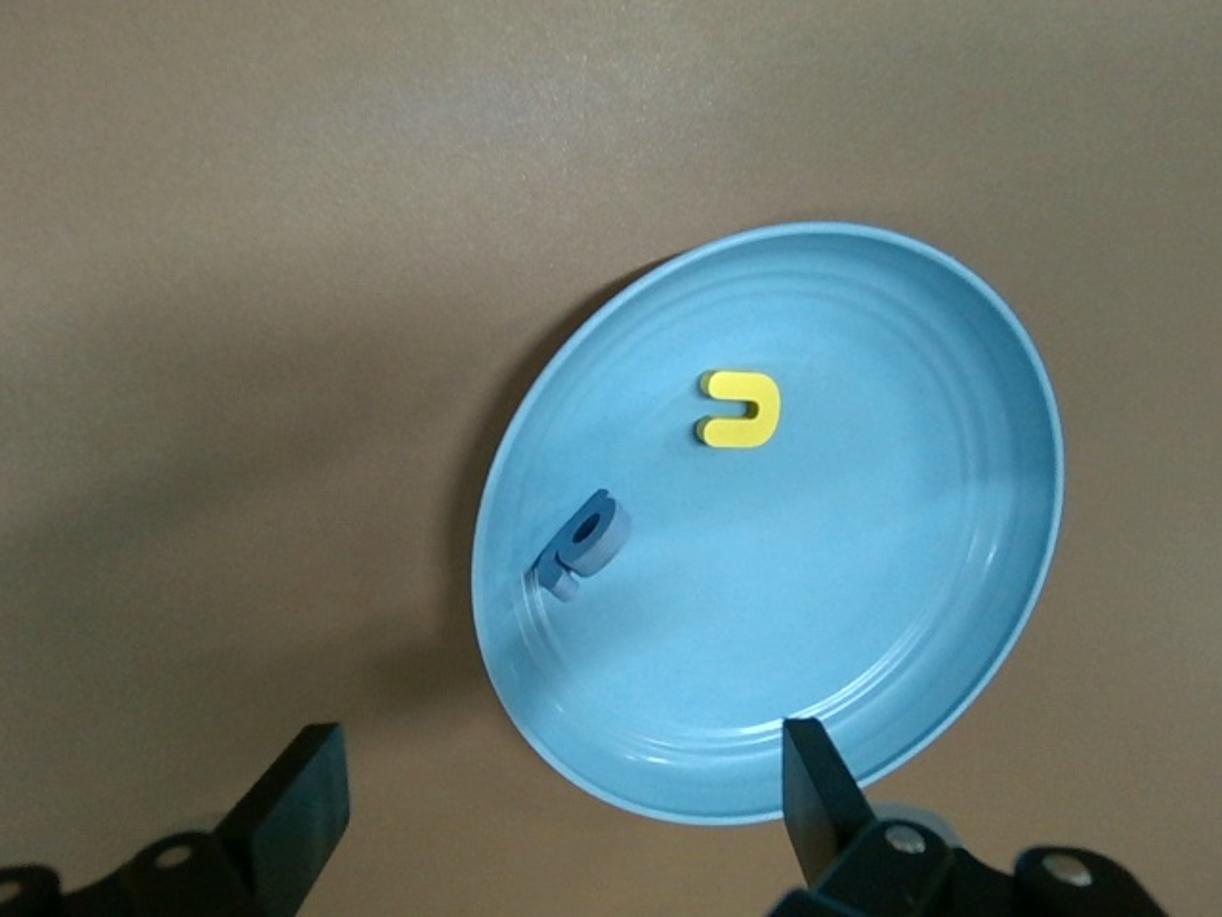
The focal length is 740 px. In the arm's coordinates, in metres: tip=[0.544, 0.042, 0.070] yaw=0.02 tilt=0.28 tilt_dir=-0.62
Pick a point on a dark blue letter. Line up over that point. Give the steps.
Dark blue letter: pixel (583, 547)
Spot straight below the gripper: (529, 604)
Offset right in the image ~ 0.015 m
Offset up in the image ~ 0.020 m
Image right, in the arm's axes = (cos(yaw), sin(yaw)) = (cos(0.02), sin(0.02)) = (1.000, 0.020)
Image up, in the arm's axes = (-sin(yaw), cos(yaw)) = (-0.020, 1.000)
Move = offset right * image right + offset up * image up = 0.015 * (1.000, 0.020) + 0.020 * (-0.020, 1.000) = (0.015, 0.020) m
New position = tip + move = (0.544, 0.042) + (0.015, 0.020) = (0.559, 0.062) m
Length of the move = sqrt(0.015**2 + 0.020**2) = 0.025 m
Lined up before the move (within 0.02 m)? 0.025 >= 0.02, so no
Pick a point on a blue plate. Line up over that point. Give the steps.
Blue plate: pixel (953, 631)
Spot straight below the gripper: (529, 604)
Offset right in the image ~ 0.152 m
Offset up in the image ~ -0.031 m
Image right, in the arm's axes = (cos(yaw), sin(yaw)) = (cos(0.02), sin(0.02)) = (1.000, 0.020)
Image up, in the arm's axes = (-sin(yaw), cos(yaw)) = (-0.020, 1.000)
Move = offset right * image right + offset up * image up = 0.152 * (1.000, 0.020) + (-0.031) * (-0.020, 1.000) = (0.153, -0.028) m
New position = tip + move = (0.544, 0.042) + (0.153, -0.028) = (0.697, 0.014) m
Length of the move = sqrt(0.153**2 + (-0.028)**2) = 0.156 m
Lined up before the move (within 0.02 m)? 0.156 >= 0.02, so no
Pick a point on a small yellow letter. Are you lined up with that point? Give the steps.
Small yellow letter: pixel (766, 409)
Spot straight below the gripper: (529, 604)
Offset right in the image ~ 0.075 m
Offset up in the image ~ 0.055 m
Image right, in the arm's axes = (cos(yaw), sin(yaw)) = (cos(0.02), sin(0.02)) = (1.000, 0.020)
Image up, in the arm's axes = (-sin(yaw), cos(yaw)) = (-0.020, 1.000)
Move = offset right * image right + offset up * image up = 0.075 * (1.000, 0.020) + 0.055 * (-0.020, 1.000) = (0.074, 0.057) m
New position = tip + move = (0.544, 0.042) + (0.074, 0.057) = (0.618, 0.099) m
Length of the move = sqrt(0.074**2 + 0.057**2) = 0.093 m
Lined up (within 0.02 m)? 0.093 >= 0.02, so no
